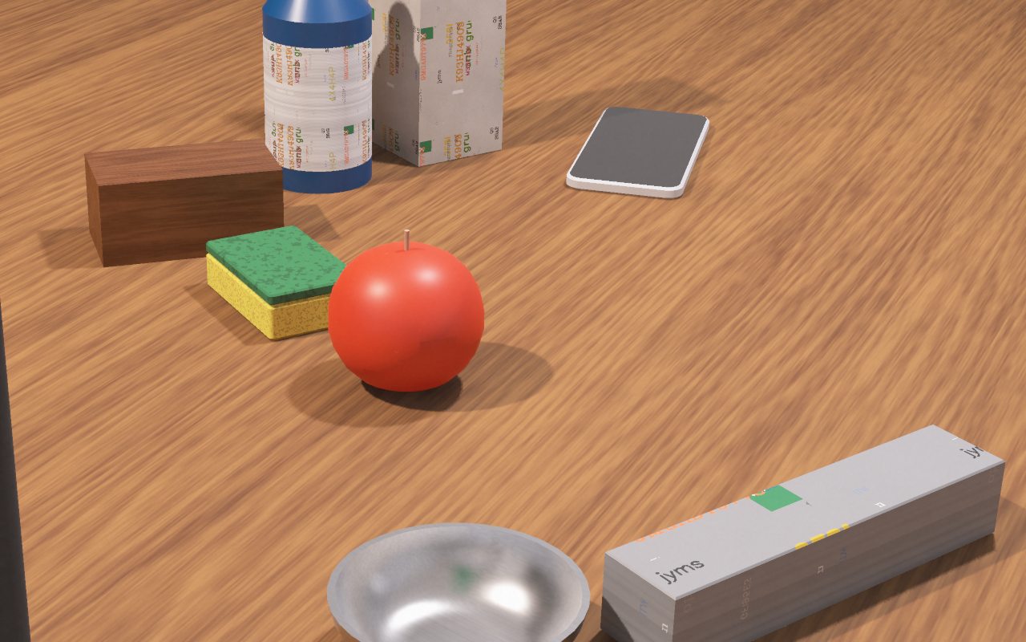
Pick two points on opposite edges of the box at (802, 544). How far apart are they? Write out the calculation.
Physical size ≈ 5.4 cm
Opposite edges: (779, 484), (827, 606)
Size in the image = √((827 − 779)² + (606 − 484)²) = 131 px
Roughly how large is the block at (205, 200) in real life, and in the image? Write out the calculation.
Physical size ≈ 11.2 cm
Opposite edges: (88, 210), (283, 194)
Size in the image = √((283 − 88)² + (210 − 194)²) = 196 px
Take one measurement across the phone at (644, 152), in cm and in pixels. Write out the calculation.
Physical size ≈ 7.7 cm
Opposite edges: (582, 146), (696, 158)
Size in the image = √((696 − 582)² + (158 − 146)²) = 115 px
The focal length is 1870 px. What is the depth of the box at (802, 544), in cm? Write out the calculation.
Distance from the camera = focal length × physical size ÷ size in the image = 1870 × 5.4 ÷ 131 = 77.1 cm
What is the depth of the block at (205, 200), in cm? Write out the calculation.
Distance from the camera = focal length × physical size ÷ size in the image = 1870 × 11.2 ÷ 196 = 106.9 cm
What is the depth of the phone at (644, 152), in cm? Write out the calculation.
Distance from the camera = focal length × physical size ÷ size in the image = 1870 × 7.7 ÷ 115 = 125.2 cm
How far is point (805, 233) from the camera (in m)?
1.15
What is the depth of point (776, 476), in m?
0.87
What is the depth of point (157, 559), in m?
0.79
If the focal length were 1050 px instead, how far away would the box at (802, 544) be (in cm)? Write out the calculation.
Distance from the camera = focal length × physical size ÷ size in the image = 1050 × 5.4 ÷ 131 = 43.3 cm
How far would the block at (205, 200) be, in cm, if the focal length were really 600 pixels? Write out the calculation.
Distance from the camera = focal length × physical size ÷ size in the image = 600 × 11.2 ÷ 196 = 34.3 cm
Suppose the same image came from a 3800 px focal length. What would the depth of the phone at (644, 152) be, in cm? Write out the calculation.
Distance from the camera = focal length × physical size ÷ size in the image = 3800 × 7.7 ÷ 115 = 254.4 cm
